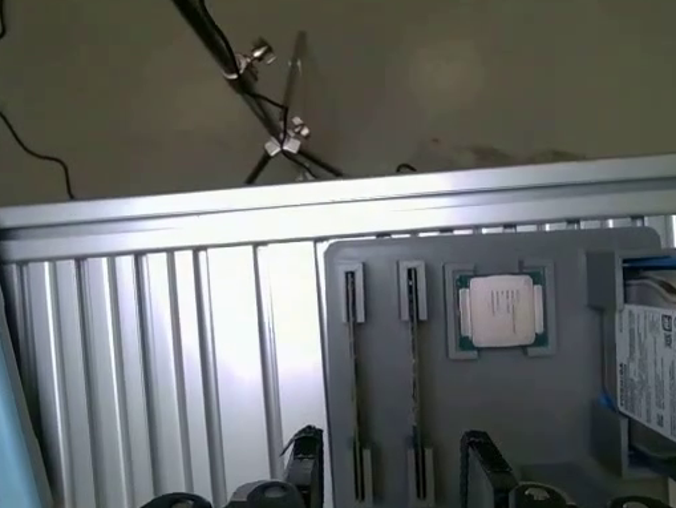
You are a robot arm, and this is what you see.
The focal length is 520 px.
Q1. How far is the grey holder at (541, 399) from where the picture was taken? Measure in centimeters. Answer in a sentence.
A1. The estimated depth of the grey holder at (541, 399) from the camera is 31.5 cm.

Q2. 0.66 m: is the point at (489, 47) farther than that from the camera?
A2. yes

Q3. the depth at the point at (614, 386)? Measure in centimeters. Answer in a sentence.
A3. The distance between the lens and the point at (614, 386) is 29.5 cm.

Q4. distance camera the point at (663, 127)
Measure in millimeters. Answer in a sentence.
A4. The estimated depth of the point at (663, 127) from the camera is 1159 mm.

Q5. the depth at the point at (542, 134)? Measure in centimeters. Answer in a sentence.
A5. The estimated depth of the point at (542, 134) from the camera is 117.2 cm.

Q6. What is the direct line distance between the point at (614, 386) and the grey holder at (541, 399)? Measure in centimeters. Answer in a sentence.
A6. Measured point to point, the point at (614, 386) and the grey holder at (541, 399) are 4.2 cm apart.

